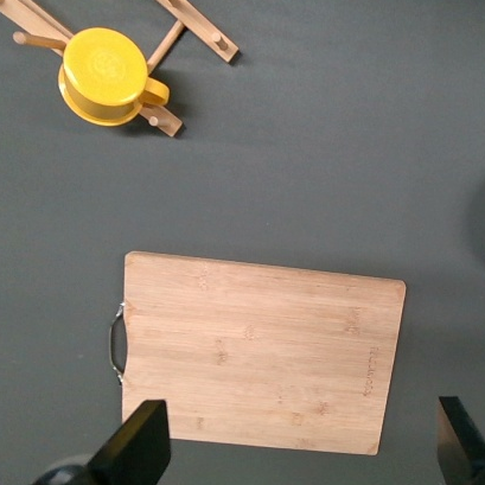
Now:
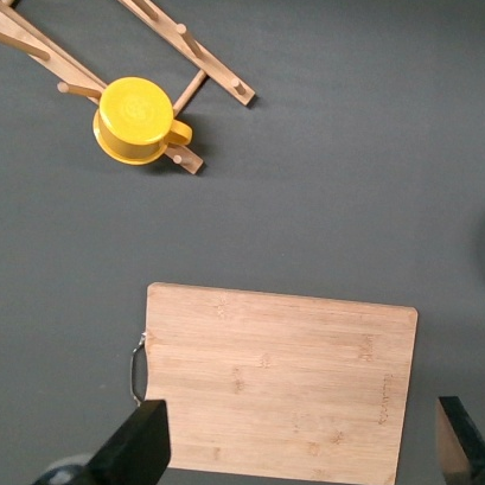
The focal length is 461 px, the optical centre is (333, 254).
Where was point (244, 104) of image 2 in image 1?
[227, 61]
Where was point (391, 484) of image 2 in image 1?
[374, 452]
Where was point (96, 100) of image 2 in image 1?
[60, 52]
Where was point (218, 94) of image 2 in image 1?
[198, 48]
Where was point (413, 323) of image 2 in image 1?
[401, 296]
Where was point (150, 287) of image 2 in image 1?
[127, 256]
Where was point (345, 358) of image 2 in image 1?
[331, 331]
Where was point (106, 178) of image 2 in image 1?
[76, 139]
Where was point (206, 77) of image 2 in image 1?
[184, 29]
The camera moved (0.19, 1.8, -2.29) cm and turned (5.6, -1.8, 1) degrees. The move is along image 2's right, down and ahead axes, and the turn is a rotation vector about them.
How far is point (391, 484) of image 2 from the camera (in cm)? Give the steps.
Same point in image 1: (374, 452)
Lens distortion: small
With the camera's turn undone = (374, 452) rotated by (-5.6, 1.8, -1) degrees = (395, 508)
Disparity in y = 508 - 484 = 24 px
Pixels from centre = 508 - 254 = 254 px
Depth = (focal length × move down - pixels from centre × move ahead) / disparity = (461 × 1.8 - 254 × (-2.29)) / 24 = (829.8 - (-581.66)) / 24 = 1411.46 / 24 = 58.8 cm
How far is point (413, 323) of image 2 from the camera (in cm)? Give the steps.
Same point in image 1: (401, 296)
Lens distortion: small
With the camera's turn undone = (401, 296) rotated by (-5.6, 1.8, -1) degrees = (418, 341)
Disparity in y = 341 - 323 = 18 px
Pixels from centre = 341 - 254 = 87 px
Depth = (focal length × move down - pixels from centre × move ahead) / disparity = (461 × 1.8 - 87 × (-2.29)) / 18 = (829.8 - (-199.23)) / 18 = 1029.03 / 18 = 57.2 cm
